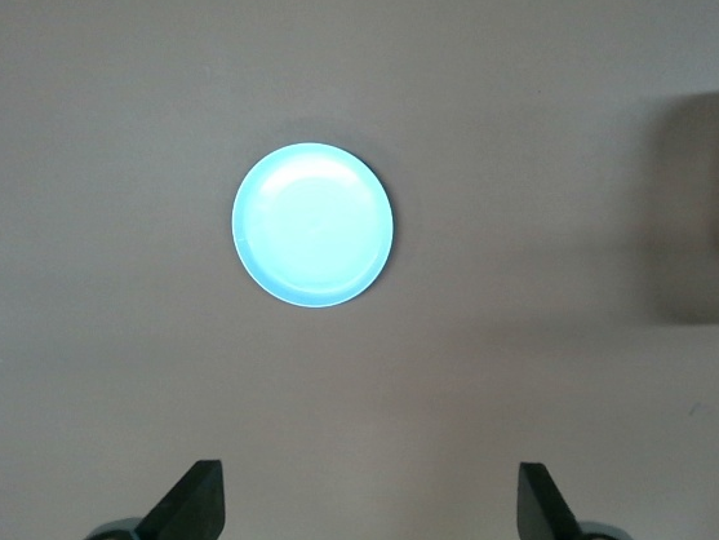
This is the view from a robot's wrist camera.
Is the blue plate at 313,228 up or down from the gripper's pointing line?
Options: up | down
up
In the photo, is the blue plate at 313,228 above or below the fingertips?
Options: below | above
above
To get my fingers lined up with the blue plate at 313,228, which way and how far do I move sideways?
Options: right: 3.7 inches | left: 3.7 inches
left: 3.7 inches
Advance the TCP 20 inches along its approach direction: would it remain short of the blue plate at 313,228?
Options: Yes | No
No
